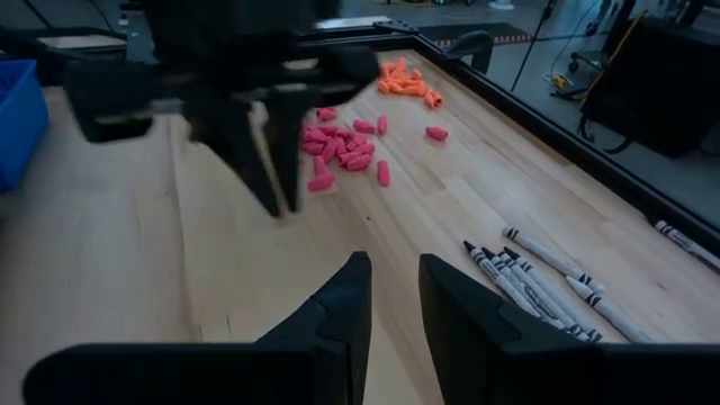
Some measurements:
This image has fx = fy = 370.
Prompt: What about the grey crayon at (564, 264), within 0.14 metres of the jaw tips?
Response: no

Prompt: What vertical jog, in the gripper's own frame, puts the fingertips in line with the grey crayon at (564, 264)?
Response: 3.3 inches down

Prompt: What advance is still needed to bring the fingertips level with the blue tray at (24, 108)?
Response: 9.8 inches

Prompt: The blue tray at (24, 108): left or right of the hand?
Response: left

